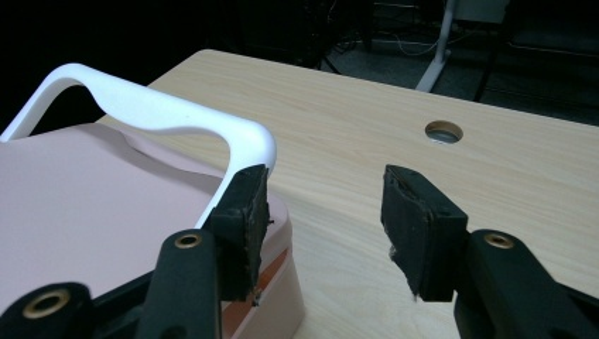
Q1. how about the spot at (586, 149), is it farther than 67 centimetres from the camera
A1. Nope

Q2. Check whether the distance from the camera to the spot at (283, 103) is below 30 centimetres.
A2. Nope

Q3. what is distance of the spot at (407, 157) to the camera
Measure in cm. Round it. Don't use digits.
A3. Forty-one centimetres

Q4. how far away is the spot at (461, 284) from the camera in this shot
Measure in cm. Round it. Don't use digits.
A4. Seven centimetres

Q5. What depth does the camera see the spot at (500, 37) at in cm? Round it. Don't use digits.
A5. One hundred one centimetres

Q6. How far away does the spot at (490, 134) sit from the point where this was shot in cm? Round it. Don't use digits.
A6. Forty-two centimetres

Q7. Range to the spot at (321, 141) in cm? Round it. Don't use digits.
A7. Forty-five centimetres

